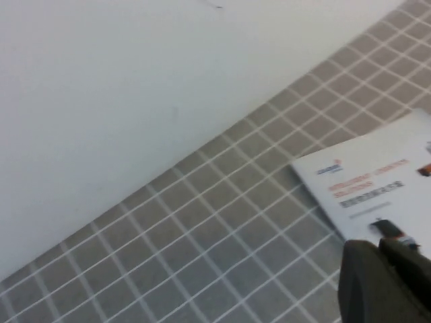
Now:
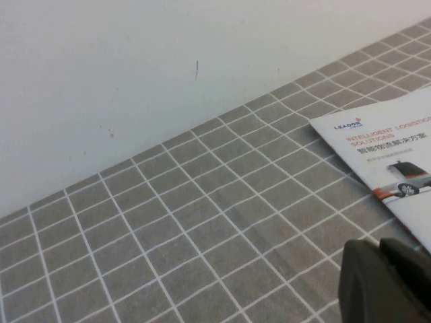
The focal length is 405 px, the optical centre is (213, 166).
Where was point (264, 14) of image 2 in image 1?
[242, 53]
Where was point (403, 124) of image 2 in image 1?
[378, 167]
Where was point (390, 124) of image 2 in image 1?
[366, 166]
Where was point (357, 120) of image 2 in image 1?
[337, 161]
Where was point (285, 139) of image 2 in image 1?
[270, 183]
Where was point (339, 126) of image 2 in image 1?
[320, 171]
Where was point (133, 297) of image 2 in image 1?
out of view
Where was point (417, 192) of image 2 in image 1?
hidden
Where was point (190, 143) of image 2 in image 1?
[175, 186]
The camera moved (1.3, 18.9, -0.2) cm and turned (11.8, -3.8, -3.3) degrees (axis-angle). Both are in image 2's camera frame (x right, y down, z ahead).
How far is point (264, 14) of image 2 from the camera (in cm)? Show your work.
Same point in image 1: (242, 53)
Lens distortion: small
Without the rotation = (242, 53) rotated by (-11.8, 3.8, 3.3) degrees = (272, 141)
Parallax in y = 141 - 14 = 127 px
Pixels from centre = 141 - 166 = -25 px
Depth = (focal length · move down - pixels from centre · move ahead) / parallax = (405 · 18.9 - (-25) · (-0.2)) / 127 = (7654.5 - 5) / 127 = 7649.5 / 127 = 60.2 cm
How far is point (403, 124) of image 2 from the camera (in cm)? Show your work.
Same point in image 1: (378, 167)
Lens distortion: small
Without the rotation = (378, 167) rotated by (-11.8, 3.8, 3.3) degrees = (412, 264)
Parallax in y = 264 - 124 = 140 px
Pixels from centre = 264 - 166 = 98 px
Depth = (focal length · move down - pixels from centre · move ahead) / parallax = (405 · 18.9 - 98 · (-0.2)) / 140 = (7654.5 - (-19.6)) / 140 = 7674.1 / 140 = 54.8 cm
